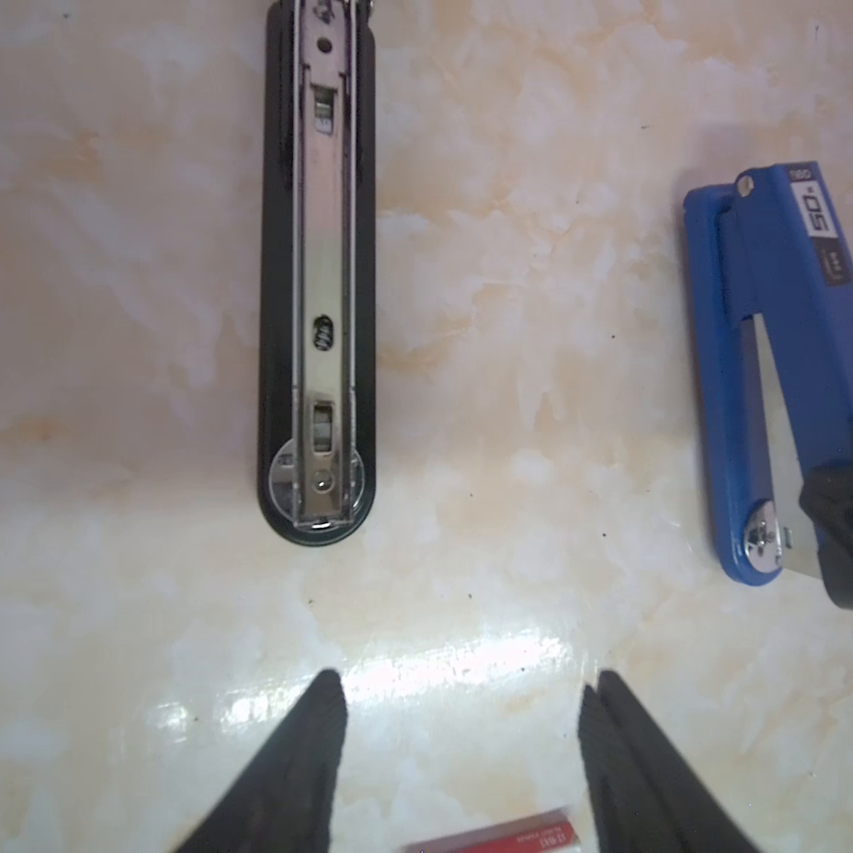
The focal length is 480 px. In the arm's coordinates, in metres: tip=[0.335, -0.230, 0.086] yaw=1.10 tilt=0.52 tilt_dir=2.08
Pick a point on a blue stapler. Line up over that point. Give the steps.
Blue stapler: pixel (768, 256)
Where the gripper would land: (393, 572)
Gap right in the image: about 0.122 m
Gap up in the image: about 0.101 m
Image right, in the arm's axes = (cos(yaw), sin(yaw)) = (cos(1.10), sin(1.10)) = (0.454, 0.891)
Image up, in the arm's axes = (-sin(yaw), cos(yaw)) = (-0.891, 0.454)
Move = gap right * image right + gap up * image up = 0.122 * (0.454, 0.891) + 0.101 * (-0.891, 0.454) = (-0.035, 0.155) m
Target = tip + move = (0.335, -0.230) + (-0.035, 0.155) = (0.300, -0.075) m
Distance to move = sqrt((-0.035)^2 + 0.155^2) = 0.159 m
Lined up to begin with (within 0.02 m)? 0.159 >= 0.02, so no
